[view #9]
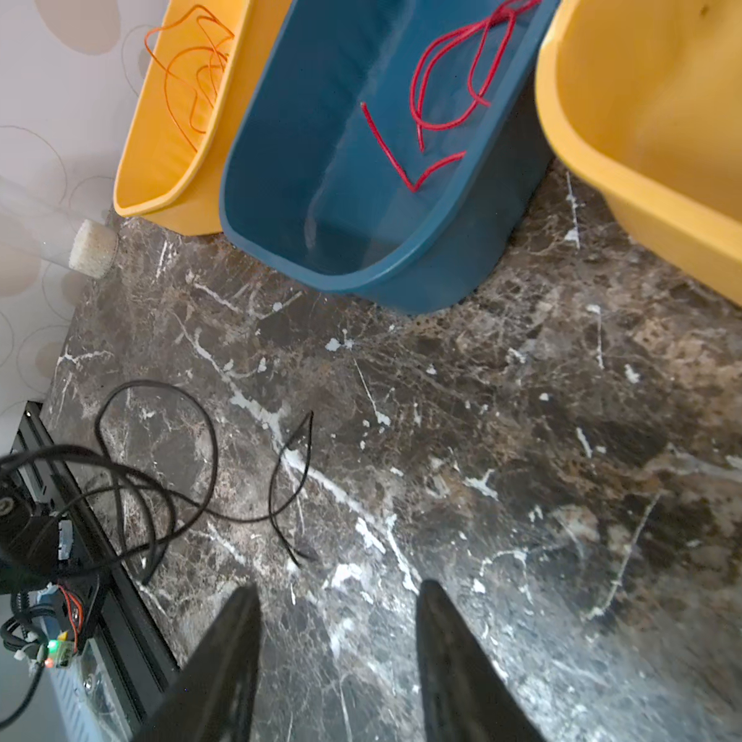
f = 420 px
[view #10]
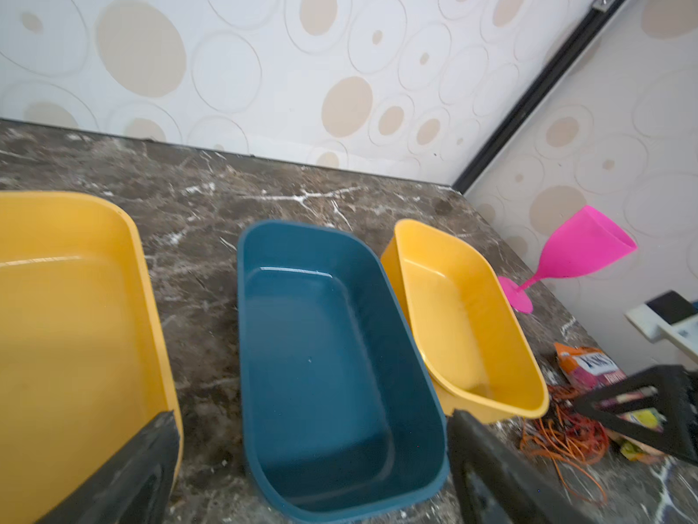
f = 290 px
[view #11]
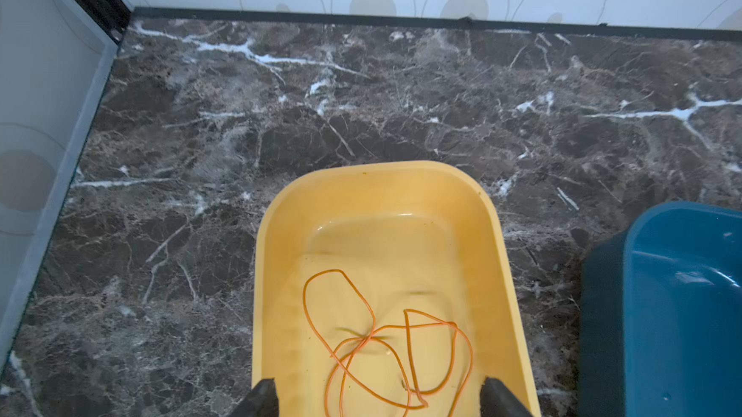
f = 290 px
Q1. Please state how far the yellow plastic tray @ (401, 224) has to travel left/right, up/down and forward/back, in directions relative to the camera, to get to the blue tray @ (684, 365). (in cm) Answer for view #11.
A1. Right: 22.1 cm, down: 10.5 cm, back: 2.8 cm.

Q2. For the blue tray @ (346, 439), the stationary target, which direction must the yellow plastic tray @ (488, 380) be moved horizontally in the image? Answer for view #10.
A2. Left.

